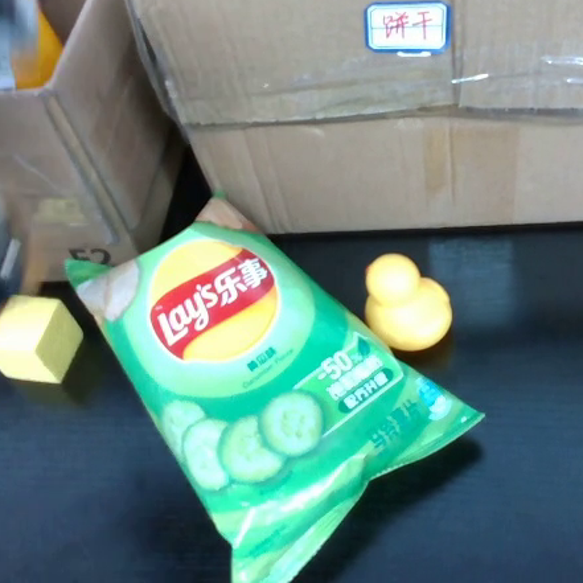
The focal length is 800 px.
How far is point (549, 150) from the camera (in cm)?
43.1
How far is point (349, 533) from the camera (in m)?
0.384
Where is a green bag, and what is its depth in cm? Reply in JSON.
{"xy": [282, 405], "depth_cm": 37.4}
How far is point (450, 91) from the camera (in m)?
0.396
